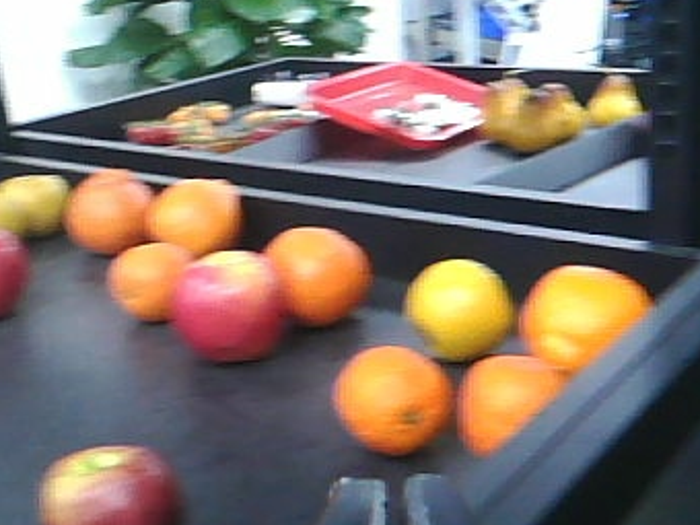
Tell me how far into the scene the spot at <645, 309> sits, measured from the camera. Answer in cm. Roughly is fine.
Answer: ~76 cm
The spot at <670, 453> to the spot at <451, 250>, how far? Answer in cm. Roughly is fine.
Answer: ~40 cm
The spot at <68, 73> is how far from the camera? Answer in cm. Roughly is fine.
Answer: ~313 cm
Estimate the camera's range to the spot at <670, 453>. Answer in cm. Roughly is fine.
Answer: ~62 cm
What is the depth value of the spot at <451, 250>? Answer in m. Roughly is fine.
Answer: ~0.98 m
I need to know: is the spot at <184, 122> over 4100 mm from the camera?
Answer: No
